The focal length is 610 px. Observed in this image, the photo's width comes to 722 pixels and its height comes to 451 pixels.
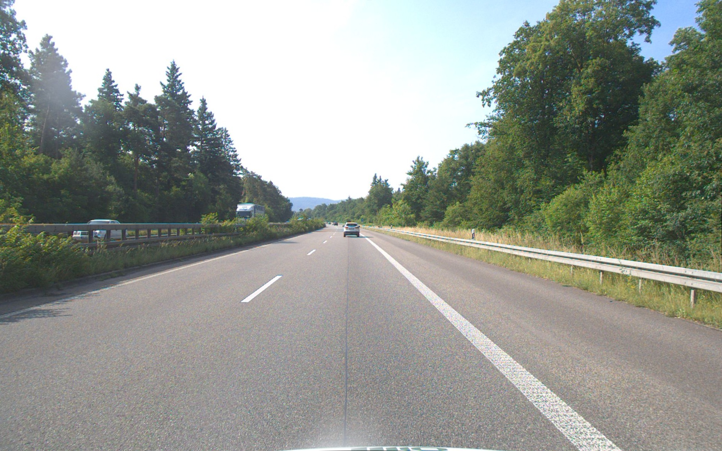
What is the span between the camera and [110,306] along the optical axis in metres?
10.8

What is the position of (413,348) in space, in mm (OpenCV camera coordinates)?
(580, 1493, 7476)

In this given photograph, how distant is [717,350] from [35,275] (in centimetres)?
1252

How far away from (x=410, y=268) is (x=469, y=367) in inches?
536

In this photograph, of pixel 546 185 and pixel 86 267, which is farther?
pixel 546 185

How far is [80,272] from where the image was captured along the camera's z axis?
14.9 meters

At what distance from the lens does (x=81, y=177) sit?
72.0 metres

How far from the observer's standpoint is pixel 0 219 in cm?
1316

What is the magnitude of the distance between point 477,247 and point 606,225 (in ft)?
48.7

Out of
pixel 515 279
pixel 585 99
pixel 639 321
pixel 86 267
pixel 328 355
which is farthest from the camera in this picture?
pixel 585 99

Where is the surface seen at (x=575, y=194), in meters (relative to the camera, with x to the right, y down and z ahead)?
(16.30, -2.06, 47.42)

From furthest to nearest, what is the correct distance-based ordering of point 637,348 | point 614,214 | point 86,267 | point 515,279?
point 614,214
point 515,279
point 86,267
point 637,348

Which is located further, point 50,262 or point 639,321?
point 50,262

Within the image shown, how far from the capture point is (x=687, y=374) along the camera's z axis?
621 cm

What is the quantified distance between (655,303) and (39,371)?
396 inches

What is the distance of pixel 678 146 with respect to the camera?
3378 centimetres

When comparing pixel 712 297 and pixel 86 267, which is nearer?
pixel 712 297

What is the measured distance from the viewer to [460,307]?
1103cm

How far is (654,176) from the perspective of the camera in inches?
1342

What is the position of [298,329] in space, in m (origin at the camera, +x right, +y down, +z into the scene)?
(-0.98, 1.46, 8.69)

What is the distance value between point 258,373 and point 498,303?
6489 millimetres

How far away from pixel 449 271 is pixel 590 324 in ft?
33.0

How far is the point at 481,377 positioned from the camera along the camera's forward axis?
237 inches
